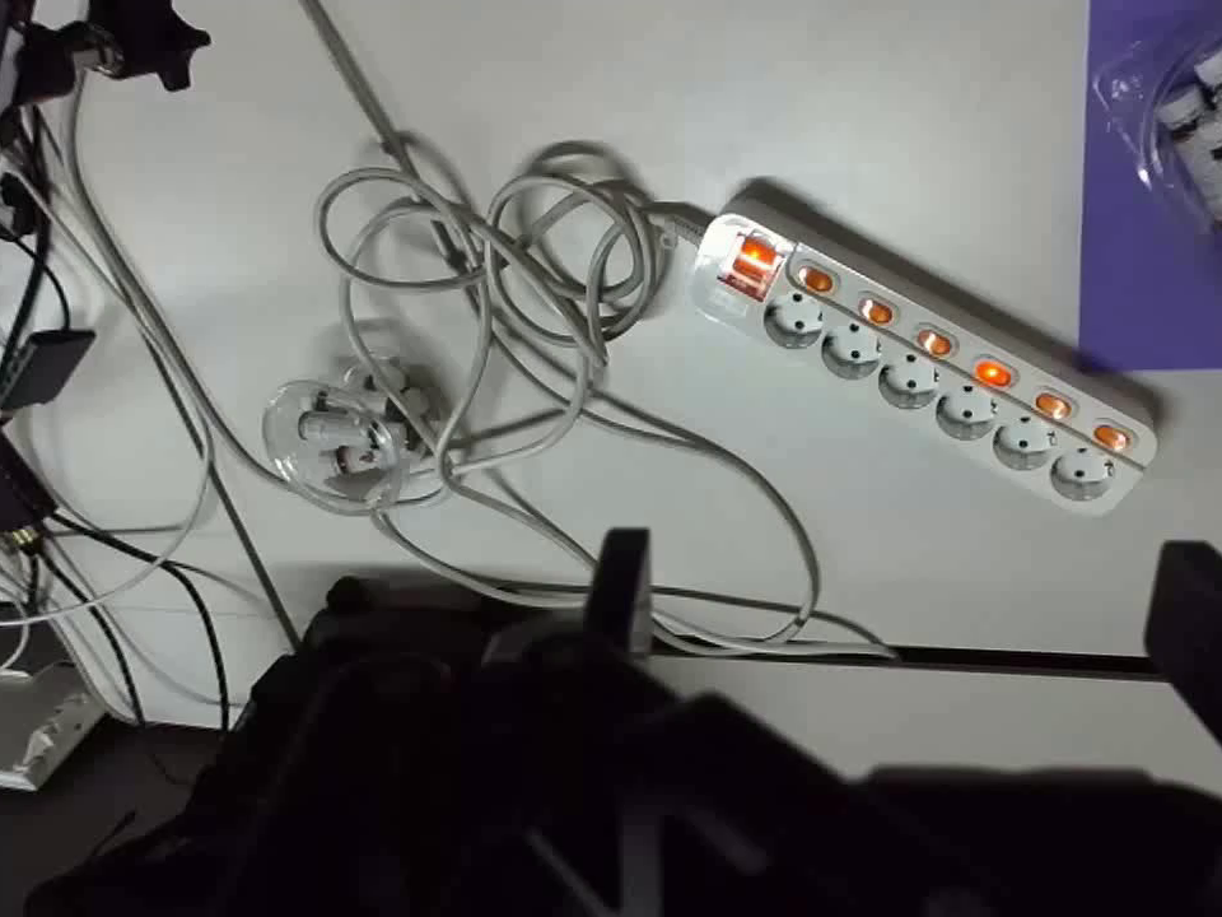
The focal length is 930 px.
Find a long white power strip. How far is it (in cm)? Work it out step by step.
Location: (1016, 412)
Edge pixels: (701, 243), (1136, 481)
Size in the image = √((1136 − 701)² + (481 − 243)²) = 496 px
True size ≈ 31.5 cm
Depth = focal length × true size / size in the image = 930 × 31.5 / 496 = 59.1 cm
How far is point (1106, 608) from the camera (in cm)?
69.5
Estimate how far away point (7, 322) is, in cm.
82.0
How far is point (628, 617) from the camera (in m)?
0.127
